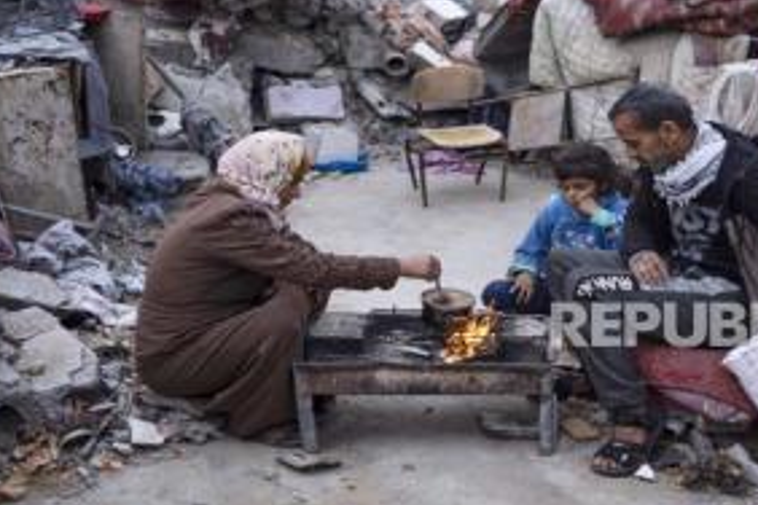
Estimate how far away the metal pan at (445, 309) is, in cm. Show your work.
Edges: (420, 302), (476, 302)
Real size ≈ 22.2 cm
Apparent size = 476 - 420 = 56 px
Focal length ≈ 1230 px
Depth = focal length * real size / apparent size = 1230 * 22.2 / 56 = 487.6 cm
